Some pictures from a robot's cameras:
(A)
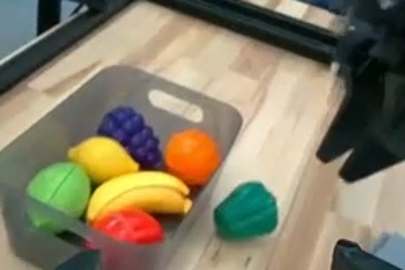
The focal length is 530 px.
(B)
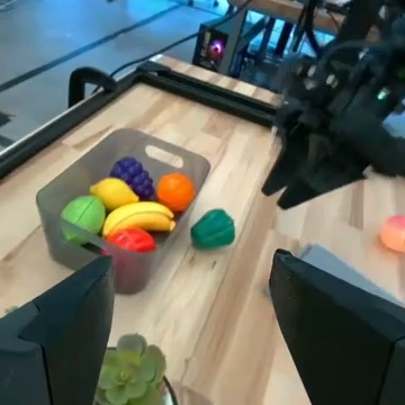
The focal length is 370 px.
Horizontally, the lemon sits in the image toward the left.
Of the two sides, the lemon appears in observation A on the left.
